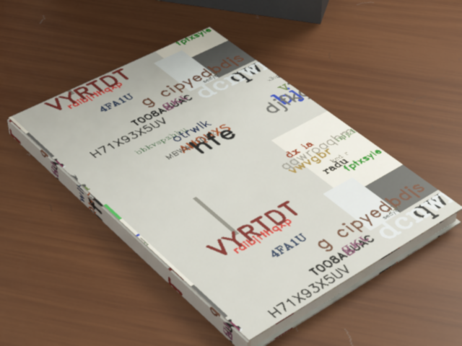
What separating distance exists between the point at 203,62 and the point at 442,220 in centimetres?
17.7

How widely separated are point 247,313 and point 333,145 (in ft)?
0.418

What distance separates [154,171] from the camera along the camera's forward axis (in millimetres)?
625

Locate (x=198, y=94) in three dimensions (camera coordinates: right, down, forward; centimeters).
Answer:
(-1.8, -4.4, 67.5)

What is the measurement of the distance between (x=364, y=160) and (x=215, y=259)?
106mm

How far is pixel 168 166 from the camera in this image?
628mm

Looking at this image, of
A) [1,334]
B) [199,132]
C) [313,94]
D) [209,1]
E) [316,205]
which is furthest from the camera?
[209,1]

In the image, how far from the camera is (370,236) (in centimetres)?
59.0

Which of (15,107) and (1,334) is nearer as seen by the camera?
(1,334)

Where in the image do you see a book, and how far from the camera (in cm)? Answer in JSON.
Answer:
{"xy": [234, 184], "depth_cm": 61.8}

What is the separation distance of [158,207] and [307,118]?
0.345 feet

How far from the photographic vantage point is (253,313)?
1.812 feet

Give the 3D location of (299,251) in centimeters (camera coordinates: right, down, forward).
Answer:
(3.3, 3.7, 58.2)

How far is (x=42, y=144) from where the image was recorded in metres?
0.642

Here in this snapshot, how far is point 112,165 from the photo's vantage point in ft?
2.064

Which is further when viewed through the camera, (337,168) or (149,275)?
(337,168)

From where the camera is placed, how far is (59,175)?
63.3 cm

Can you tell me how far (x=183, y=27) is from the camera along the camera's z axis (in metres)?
0.744
